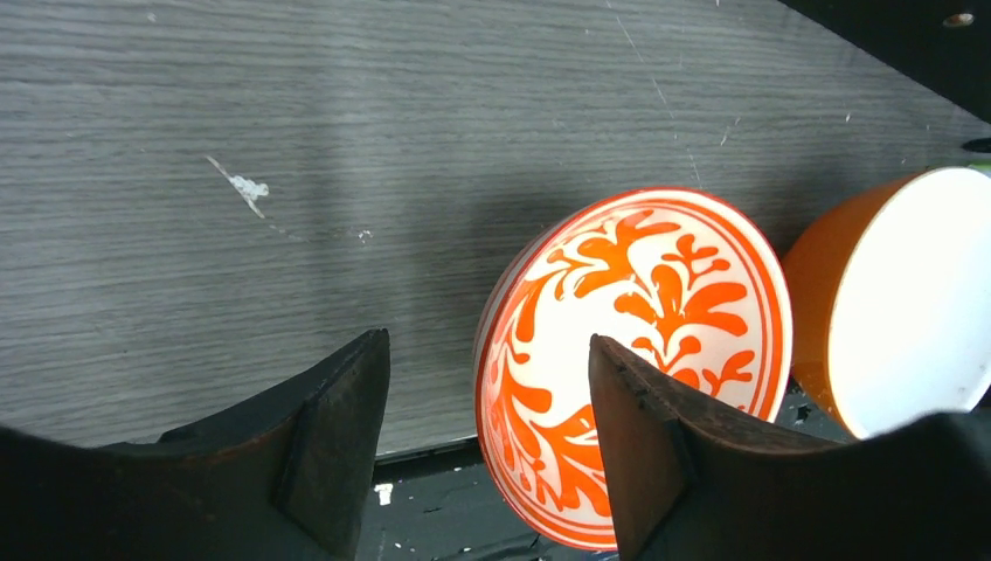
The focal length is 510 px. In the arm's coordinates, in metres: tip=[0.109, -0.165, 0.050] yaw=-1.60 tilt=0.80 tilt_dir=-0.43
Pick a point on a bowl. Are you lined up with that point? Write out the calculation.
Bowl: pixel (651, 274)
Spot straight below the gripper: (445, 314)
Gap right in the image ~ 0.073 m
Gap up in the image ~ 0.015 m
Image right, in the arm's axes = (cos(yaw), sin(yaw)) = (cos(-1.60), sin(-1.60)) = (-0.029, -1.000)
Image up, in the arm's axes = (-sin(yaw), cos(yaw)) = (1.000, -0.029)
Move = gap right * image right + gap up * image up = 0.073 * (-0.029, -1.000) + 0.015 * (1.000, -0.029) = (0.013, -0.073) m
Goal = tip + move = (0.109, -0.165) + (0.013, -0.073) = (0.122, -0.238) m
Distance to move = sqrt(0.013**2 + (-0.073)**2) = 0.074 m
Lined up (within 0.02 m)? 0.074 >= 0.02, so no
